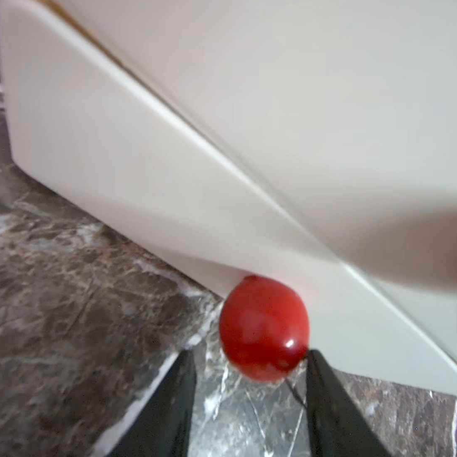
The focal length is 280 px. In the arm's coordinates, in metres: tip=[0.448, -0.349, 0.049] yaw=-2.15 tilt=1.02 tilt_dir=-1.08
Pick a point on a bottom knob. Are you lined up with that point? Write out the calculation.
Bottom knob: at (264, 329)
Spot straight below the gripper: (250, 364)
Gap right in the image ≈ -0.006 m (as if seen from straight overhead; perspective puts the point's pixel right of the landing spot)
Gap up in the image ≈ 0.011 m
Image right, in the arm's axes = (cos(yaw), sin(yaw)) = (cos(-2.15), sin(-2.15)) = (-0.547, -0.837)
Image up, in the arm's axes = (-sin(yaw), cos(yaw)) = (0.837, -0.547)
Move = gap right × image right + gap up × image up = -0.006 × (-0.547, -0.837) + 0.011 × (0.837, -0.547) = (0.012, -0.001) m
Goal = tip + move = (0.448, -0.349) + (0.012, -0.001) = (0.460, -0.350) m
Distance to move = √(0.012² + (-0.001)²) = 0.012 m
Lined up (within 0.02 m)? 0.012 < 0.02, so yes
